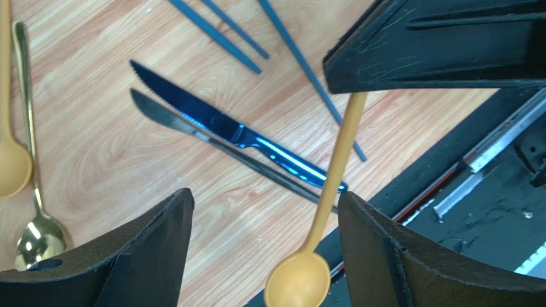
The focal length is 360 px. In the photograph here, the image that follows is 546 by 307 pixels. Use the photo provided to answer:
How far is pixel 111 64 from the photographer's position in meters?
0.29

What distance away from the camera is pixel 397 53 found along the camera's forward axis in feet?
0.44

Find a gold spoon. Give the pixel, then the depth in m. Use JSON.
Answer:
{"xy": [38, 234], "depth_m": 0.276}

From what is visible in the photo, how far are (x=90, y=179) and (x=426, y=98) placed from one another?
12.20 inches

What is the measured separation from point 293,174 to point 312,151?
0.03 meters

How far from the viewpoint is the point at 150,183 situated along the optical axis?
0.30 meters

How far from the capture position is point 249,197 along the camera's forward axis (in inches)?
12.50

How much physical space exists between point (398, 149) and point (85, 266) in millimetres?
311

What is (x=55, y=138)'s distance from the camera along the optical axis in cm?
28.8

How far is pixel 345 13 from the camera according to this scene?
0.32 meters

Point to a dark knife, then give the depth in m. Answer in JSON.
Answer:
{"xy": [182, 122], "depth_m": 0.302}

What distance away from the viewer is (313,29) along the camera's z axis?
319 mm

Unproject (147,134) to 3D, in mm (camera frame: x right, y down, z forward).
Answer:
(-106, -16, 300)

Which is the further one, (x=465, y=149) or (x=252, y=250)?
(x=465, y=149)

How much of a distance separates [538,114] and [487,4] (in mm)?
303

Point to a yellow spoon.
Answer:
(297, 283)

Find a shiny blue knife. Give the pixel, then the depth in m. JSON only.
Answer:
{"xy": [233, 131], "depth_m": 0.307}

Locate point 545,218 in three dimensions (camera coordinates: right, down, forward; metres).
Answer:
(0.276, 0.066, 0.362)

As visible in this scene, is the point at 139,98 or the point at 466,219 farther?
the point at 466,219

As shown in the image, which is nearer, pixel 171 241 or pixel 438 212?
pixel 171 241

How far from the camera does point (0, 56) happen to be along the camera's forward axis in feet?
0.90
